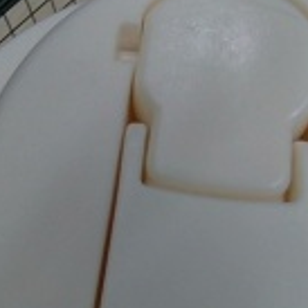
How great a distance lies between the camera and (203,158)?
6.2 cm

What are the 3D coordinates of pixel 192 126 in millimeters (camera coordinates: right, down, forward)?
(5, -3, 64)

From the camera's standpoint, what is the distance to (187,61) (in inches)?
2.70

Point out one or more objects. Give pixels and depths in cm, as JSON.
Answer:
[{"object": "lid", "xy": [214, 232], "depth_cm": 5.8}]

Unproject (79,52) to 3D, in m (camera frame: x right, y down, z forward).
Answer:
(-0.011, -0.015, 0.072)

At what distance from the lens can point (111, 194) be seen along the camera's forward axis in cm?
6.1

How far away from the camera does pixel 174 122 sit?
6.4 centimetres

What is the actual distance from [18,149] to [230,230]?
29mm

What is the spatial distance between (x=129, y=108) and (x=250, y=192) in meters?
0.020

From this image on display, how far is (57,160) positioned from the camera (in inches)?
2.49

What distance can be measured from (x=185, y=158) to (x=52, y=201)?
0.017 metres

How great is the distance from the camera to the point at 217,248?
2.23 inches

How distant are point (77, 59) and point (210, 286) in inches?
1.48

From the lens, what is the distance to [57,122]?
6.6 cm

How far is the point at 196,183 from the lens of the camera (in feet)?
0.199
